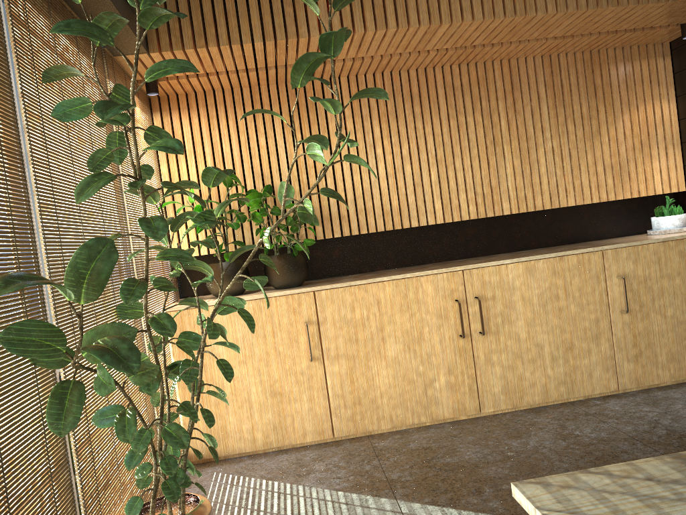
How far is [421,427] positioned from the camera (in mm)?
4884

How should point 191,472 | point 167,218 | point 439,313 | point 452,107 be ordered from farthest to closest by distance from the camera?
point 452,107
point 439,313
point 167,218
point 191,472

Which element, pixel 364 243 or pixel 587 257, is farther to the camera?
pixel 364 243

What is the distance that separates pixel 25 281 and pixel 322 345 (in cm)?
319

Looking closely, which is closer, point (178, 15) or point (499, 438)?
point (178, 15)

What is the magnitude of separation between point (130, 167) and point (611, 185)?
430 cm

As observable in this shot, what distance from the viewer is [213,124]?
525 cm

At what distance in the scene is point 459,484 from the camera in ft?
12.3

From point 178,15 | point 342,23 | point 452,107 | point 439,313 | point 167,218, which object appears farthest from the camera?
point 452,107

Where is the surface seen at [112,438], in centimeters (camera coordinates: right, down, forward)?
(-116, 91, 299)

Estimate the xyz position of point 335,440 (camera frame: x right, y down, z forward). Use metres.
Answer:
(-0.06, 1.49, 4.84)

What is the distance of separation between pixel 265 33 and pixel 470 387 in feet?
10.4

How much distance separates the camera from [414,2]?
4260mm

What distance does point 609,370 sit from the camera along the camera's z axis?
504 cm

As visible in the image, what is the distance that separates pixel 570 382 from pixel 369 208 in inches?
89.8

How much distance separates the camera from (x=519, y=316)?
4947mm

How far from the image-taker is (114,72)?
160 inches

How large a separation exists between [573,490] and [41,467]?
1823mm

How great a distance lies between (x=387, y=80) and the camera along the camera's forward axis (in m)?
5.40

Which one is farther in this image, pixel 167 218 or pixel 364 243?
pixel 364 243

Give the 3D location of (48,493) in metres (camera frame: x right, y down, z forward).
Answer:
(-1.09, 0.87, 2.20)

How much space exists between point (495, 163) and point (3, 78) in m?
4.22

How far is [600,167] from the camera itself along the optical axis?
5.62 meters
